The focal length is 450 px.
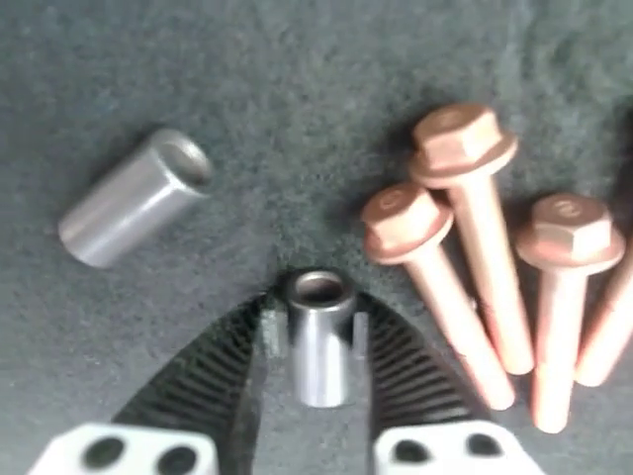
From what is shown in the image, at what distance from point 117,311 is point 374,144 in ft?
0.32

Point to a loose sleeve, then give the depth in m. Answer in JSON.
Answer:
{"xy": [134, 198], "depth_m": 0.119}

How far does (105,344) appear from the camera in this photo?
15.1 cm

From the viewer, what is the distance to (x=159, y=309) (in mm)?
144

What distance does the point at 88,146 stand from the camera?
122 millimetres

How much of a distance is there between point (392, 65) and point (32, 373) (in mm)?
154

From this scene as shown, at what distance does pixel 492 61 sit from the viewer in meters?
0.11

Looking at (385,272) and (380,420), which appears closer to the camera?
(380,420)

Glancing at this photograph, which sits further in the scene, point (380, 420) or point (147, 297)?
point (147, 297)

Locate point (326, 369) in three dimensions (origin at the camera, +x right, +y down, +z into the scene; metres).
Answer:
(0.004, 0.039, 0.127)

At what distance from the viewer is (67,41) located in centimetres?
10.9

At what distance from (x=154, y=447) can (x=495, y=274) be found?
0.318ft

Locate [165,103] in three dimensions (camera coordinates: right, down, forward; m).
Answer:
(-0.038, -0.033, 0.116)

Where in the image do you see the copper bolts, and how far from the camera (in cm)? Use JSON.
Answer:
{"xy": [464, 143], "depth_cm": 10.6}

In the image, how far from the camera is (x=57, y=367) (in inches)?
6.10

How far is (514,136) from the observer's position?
0.355ft

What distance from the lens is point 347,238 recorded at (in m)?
0.13
